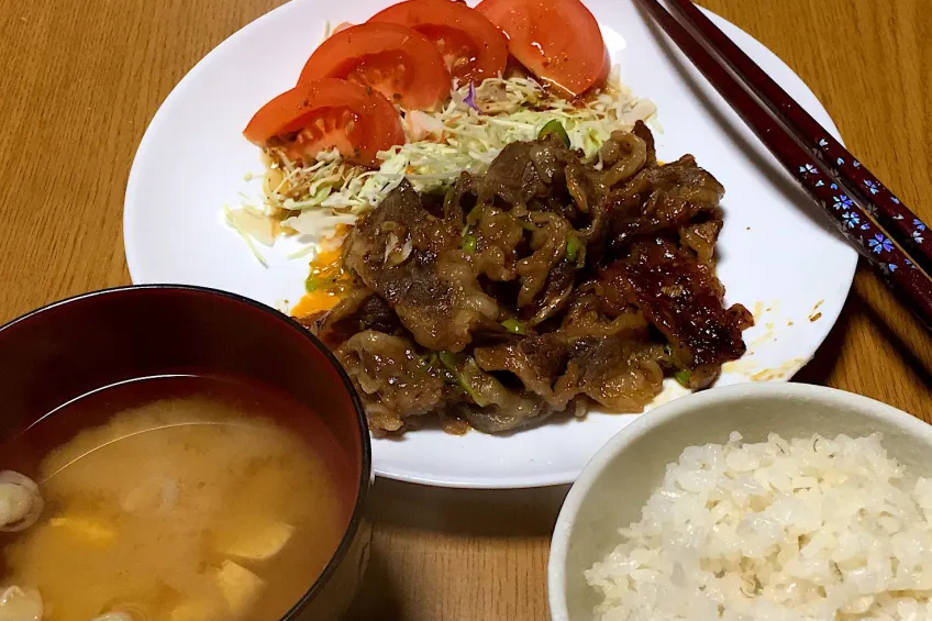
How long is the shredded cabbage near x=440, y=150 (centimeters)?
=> about 15.9 centimetres
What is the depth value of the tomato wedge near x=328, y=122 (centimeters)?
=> about 43.4 centimetres
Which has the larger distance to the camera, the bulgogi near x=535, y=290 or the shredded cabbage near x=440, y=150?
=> the shredded cabbage
